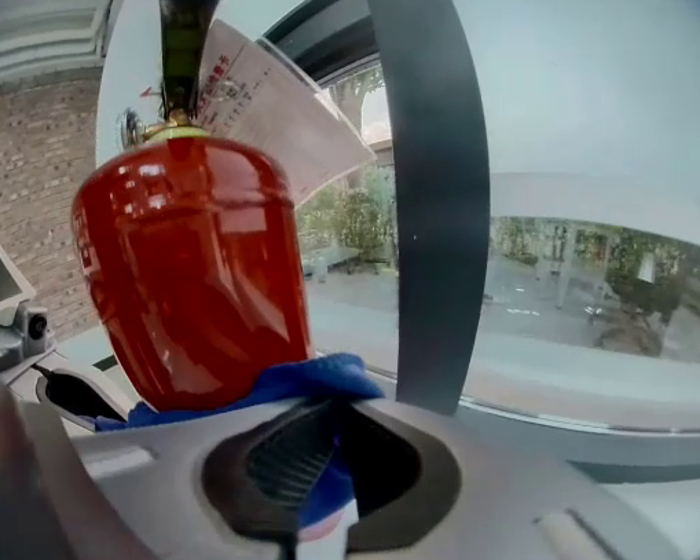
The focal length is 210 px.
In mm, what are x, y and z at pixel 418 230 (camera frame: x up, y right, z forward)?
(42, 58, 170)

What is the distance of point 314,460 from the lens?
0.08 m

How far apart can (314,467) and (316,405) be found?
0.03 meters

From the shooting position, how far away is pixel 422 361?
20.5 cm

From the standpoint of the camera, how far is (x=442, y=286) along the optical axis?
0.17 metres

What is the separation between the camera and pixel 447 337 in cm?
18.3

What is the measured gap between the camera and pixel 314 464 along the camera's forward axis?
7.9 cm

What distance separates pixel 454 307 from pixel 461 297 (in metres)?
0.01

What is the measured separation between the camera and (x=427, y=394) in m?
0.21

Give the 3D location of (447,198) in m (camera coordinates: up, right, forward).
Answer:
(0.063, 0.076, 0.149)

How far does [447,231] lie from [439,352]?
11.7 cm

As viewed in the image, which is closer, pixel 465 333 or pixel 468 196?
pixel 468 196

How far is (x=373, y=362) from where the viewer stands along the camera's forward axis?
44.8cm

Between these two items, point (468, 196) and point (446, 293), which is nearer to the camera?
point (468, 196)

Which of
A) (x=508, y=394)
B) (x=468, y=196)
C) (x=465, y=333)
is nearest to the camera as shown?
(x=468, y=196)

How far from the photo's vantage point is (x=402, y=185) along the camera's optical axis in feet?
0.54

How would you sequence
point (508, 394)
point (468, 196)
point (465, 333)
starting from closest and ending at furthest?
point (468, 196)
point (465, 333)
point (508, 394)

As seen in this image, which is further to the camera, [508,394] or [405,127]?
[508,394]

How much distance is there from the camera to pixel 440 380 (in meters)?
0.20

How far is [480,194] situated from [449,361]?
0.15 metres

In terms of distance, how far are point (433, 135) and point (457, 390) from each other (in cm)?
23.9

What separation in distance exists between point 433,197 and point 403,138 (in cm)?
5.5

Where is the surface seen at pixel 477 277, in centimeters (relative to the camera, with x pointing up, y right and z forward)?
(0.3, 10.3, 15.4)
